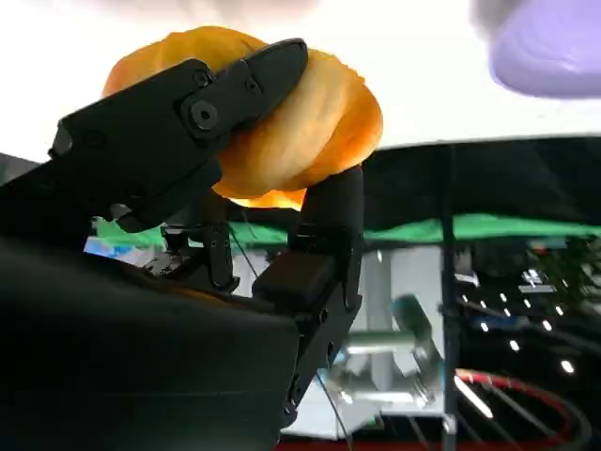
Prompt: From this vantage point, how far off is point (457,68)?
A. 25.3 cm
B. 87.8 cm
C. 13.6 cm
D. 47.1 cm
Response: A.

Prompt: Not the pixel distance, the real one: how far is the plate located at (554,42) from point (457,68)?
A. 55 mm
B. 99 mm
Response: A.

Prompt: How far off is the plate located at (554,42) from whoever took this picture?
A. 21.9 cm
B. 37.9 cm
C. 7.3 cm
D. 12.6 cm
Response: A.

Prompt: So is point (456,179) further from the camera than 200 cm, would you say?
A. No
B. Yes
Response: A.

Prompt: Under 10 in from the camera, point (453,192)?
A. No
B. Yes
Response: A.

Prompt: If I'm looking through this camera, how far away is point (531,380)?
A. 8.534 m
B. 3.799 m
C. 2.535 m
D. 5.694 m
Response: B.

